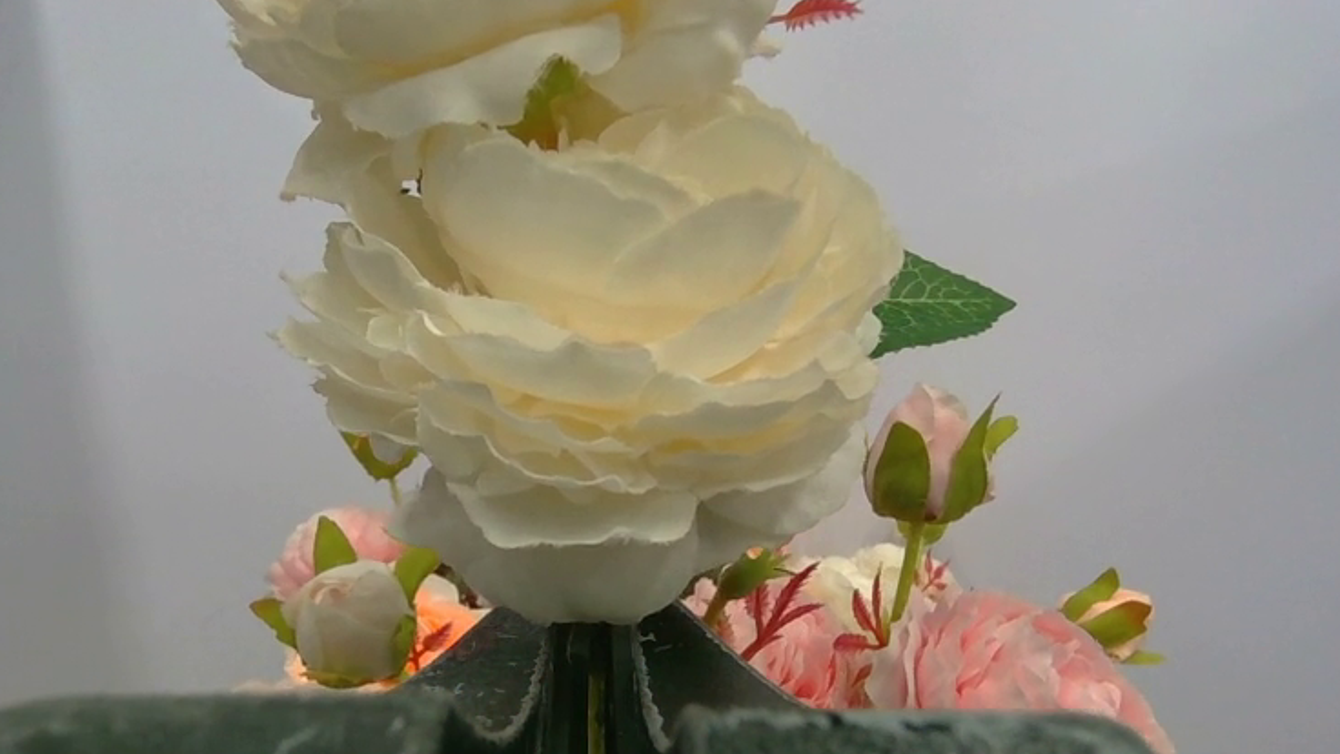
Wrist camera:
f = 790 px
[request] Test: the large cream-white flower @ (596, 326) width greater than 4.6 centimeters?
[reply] yes
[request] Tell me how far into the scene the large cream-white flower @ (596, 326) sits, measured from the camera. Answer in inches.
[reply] ~3.2 inches
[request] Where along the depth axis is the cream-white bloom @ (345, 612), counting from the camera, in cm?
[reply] ~15.9 centimeters
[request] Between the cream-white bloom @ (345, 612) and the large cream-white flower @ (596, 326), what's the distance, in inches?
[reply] ~4.1 inches
